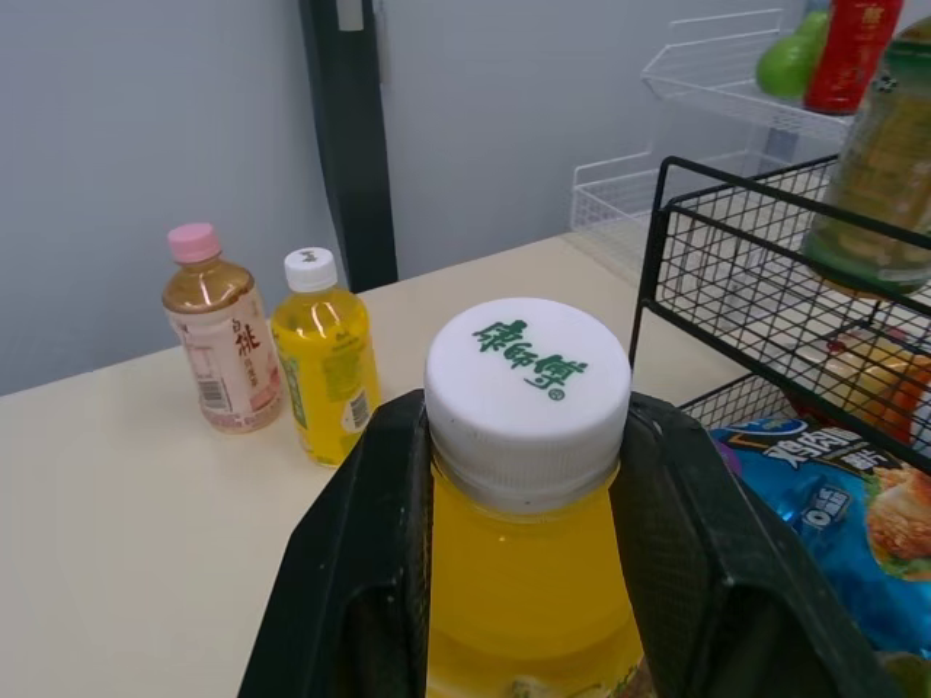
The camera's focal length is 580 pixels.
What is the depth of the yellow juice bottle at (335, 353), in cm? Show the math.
Actual size ≈ 5.7 cm
Endpoints: (282, 367), (371, 344)
Size in the image = sqrt((371 - 282)^2 + (367 - 344)^2) = 92 px
Distance = focal length * actual size / size in the image = 580 * 5.7 / 92 = 35.9 cm
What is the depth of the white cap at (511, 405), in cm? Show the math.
Actual size ≈ 2.8 cm
Endpoints: (426, 405), (627, 405)
Size in the image = 627 - 426 = 201 px
Distance = focal length * actual size / size in the image = 580 * 2.8 / 201 = 8.1 cm
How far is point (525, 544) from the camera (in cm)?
8.9
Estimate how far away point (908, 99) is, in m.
0.245
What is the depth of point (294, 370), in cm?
35.9
